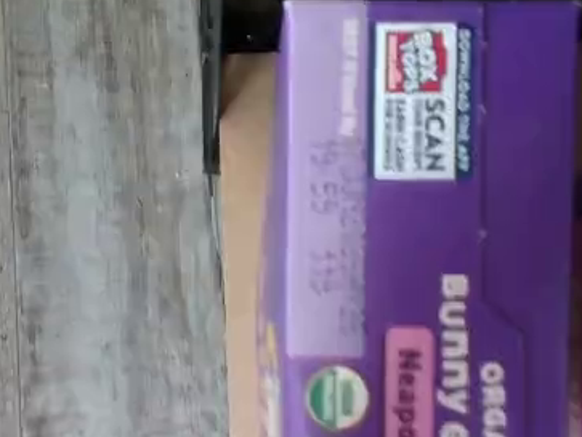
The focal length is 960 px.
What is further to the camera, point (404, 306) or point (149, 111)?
point (149, 111)

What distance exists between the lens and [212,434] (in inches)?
16.32

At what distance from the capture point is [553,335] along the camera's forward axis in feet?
0.498

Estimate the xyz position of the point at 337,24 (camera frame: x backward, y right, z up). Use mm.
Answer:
(-156, 7, 30)

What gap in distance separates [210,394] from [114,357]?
0.148 feet

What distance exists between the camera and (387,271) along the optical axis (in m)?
0.151

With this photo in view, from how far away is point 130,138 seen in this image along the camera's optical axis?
0.428m

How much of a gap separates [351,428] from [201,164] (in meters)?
0.292

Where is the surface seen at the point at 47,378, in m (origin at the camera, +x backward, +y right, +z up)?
(-0.410, -0.106, -0.069)

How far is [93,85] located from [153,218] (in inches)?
2.55

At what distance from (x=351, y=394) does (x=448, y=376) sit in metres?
0.015

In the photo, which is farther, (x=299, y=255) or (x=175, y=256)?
(x=175, y=256)

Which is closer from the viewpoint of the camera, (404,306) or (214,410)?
(404,306)

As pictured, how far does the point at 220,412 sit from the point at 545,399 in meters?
0.281

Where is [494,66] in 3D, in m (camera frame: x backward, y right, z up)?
(-0.157, 0.032, 0.024)

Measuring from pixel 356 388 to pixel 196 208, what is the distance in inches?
11.22

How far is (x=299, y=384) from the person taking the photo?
0.492ft

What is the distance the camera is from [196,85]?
43.5 cm

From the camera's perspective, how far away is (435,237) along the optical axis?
15.2 centimetres

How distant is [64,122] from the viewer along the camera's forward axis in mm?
426

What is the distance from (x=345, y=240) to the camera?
152 millimetres
